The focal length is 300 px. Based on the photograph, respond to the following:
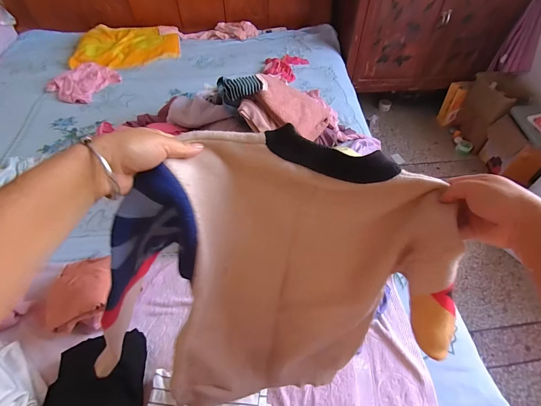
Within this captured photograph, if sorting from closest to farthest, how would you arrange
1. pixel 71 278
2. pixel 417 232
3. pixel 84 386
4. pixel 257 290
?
pixel 417 232 → pixel 257 290 → pixel 84 386 → pixel 71 278

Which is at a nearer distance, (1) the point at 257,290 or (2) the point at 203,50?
(1) the point at 257,290

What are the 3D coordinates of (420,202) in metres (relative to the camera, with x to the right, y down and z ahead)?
(0.199, -0.001, 0.379)

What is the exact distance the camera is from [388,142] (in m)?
2.200

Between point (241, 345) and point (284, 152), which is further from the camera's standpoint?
point (241, 345)

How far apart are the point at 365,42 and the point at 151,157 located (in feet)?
6.735

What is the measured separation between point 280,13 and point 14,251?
2309 millimetres

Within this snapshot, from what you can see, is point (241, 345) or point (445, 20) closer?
point (241, 345)

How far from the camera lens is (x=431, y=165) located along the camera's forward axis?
6.744 ft

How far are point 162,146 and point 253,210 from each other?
0.157m

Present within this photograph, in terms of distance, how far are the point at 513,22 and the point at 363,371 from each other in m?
2.467

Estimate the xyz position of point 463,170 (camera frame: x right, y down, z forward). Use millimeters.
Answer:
(1330, -225, 1946)

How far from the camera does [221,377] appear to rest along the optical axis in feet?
1.786

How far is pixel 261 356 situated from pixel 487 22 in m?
2.518

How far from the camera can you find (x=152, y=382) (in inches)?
29.23

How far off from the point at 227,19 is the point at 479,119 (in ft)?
6.278

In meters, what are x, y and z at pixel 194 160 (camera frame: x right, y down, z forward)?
(-0.090, -0.051, 0.364)

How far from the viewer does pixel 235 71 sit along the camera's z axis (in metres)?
1.764

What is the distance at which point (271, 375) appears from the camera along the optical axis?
2.079 ft

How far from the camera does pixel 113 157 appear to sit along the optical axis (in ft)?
0.933

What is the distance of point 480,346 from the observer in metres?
1.309

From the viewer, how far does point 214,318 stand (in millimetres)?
459

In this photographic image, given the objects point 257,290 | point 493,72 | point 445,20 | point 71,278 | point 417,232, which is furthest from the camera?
point 493,72
